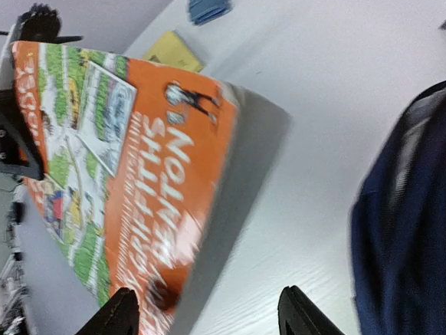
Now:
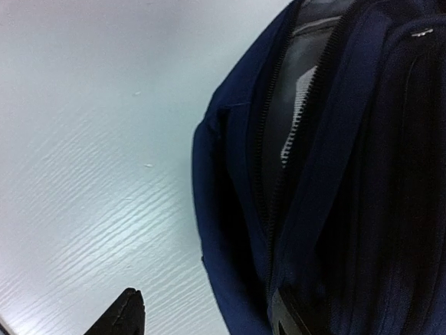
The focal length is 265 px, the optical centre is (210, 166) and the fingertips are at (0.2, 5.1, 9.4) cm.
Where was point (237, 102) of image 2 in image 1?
[372, 190]
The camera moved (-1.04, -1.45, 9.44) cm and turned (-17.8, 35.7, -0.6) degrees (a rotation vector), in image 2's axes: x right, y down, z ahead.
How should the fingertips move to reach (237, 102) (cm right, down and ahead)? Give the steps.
In image 1: (372, 190)
Lens distortion: too large to triangulate
Estimated depth ≈ 12.4 cm
Right of the camera = (x - centre x) · depth / focal length = (237 - 210) · 12.4 / 265 = 1.3 cm
Down from the camera = (y - centre y) · depth / focal length = (102 - 166) · 12.4 / 265 = -3.0 cm
From the fingertips = (right, down, depth) - fingertips = (1.3, -3.0, 12.4) - (0.2, 5.1, 9.4) = (1.1, -8.1, 3.0) cm
Is that point where the fingertips would close? no
